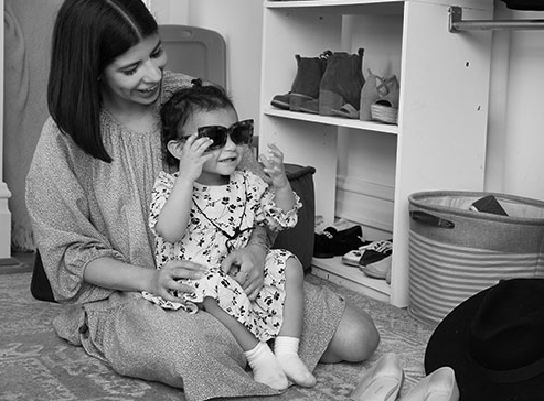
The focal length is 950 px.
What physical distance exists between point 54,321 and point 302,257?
85 centimetres

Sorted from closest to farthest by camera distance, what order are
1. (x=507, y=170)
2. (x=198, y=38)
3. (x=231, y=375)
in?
1. (x=231, y=375)
2. (x=507, y=170)
3. (x=198, y=38)

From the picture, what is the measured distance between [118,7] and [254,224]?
541 millimetres

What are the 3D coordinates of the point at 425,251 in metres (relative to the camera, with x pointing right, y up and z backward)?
(0.39, -0.13, -2.44)

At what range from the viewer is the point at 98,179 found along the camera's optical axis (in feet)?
6.83

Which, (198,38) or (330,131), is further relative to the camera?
(198,38)

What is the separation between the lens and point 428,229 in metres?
2.43

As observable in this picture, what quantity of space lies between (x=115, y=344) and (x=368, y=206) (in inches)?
61.6

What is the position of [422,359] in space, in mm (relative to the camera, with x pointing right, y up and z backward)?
(338, -359, -2139)

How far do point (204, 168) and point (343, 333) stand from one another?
18.4 inches

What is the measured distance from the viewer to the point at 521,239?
2.31 m

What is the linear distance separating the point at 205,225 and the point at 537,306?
2.28ft

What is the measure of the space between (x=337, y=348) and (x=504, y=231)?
0.54 m

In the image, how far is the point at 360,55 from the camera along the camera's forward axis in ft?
9.66

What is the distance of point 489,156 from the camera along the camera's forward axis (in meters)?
2.85

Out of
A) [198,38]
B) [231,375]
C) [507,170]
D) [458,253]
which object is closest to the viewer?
[231,375]

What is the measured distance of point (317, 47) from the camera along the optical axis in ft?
10.5

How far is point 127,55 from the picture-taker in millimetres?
1977

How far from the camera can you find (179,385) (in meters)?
1.87

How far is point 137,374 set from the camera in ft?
6.31

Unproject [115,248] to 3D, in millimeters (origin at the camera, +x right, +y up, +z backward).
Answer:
(-343, -105, -2095)

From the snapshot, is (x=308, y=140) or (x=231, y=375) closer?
(x=231, y=375)

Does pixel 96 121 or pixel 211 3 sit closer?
pixel 96 121
